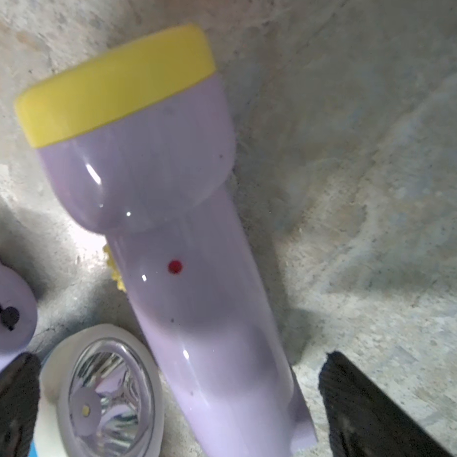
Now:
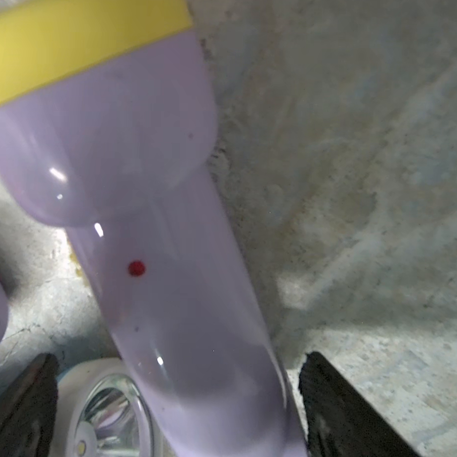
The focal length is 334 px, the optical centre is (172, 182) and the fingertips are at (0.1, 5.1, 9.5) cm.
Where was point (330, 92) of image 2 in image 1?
[325, 119]
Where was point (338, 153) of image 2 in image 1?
[332, 171]
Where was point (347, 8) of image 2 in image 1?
[337, 49]
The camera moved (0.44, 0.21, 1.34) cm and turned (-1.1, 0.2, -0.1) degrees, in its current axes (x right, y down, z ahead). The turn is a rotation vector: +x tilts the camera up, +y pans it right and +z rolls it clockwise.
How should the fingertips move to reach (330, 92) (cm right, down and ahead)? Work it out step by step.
Match in image 1: (325, 119)
Lens distortion: small
Without the rotation = (325, 119) rotated by (1.1, -0.2, 0.1) degrees = (324, 113)
Disparity in y = 113 - 92 = 21 px
Pixels from centre = 113 - 182 = -69 px
Depth = (focal length * move down - pixels from centre * move ahead) / disparity = (334 * 0.21 - (-69) * 1.34) / 21 = (70.14 - (-92.46)) / 21 = 162.6 / 21 = 7.7 cm
Right of the camera = (x - centre x) * depth / focal length = (330 - 172) * 7.7 / 334 = 3.6 cm
Down from the camera = (y - centre y) * depth / focal length = (92 - 182) * 7.7 / 334 = -2.1 cm
From the fingertips = (right, down, depth) - fingertips = (3.6, -2.1, 7.7) - (0.1, 5.1, 9.5) = (3.5, -7.2, -1.8) cm
If I closed now, would that point be between the fingertips? no
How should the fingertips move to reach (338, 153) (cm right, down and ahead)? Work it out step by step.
Match in image 1: (332, 171)
Lens distortion: small, but non-square pixels can throw off triangulation
Depth: about 9.0 cm
Right of the camera = (x - centre x) * depth / focal length = (338 - 172) * 9.0 / 334 = 4.5 cm
Down from the camera = (y - centre y) * depth / focal length = (153 - 182) * 9.0 / 334 = -0.8 cm
From the fingertips = (right, down, depth) - fingertips = (4.5, -0.8, 9.0) - (0.1, 5.1, 9.5) = (4.4, -5.9, -0.5) cm
If I closed now, would that point be between the fingertips? no
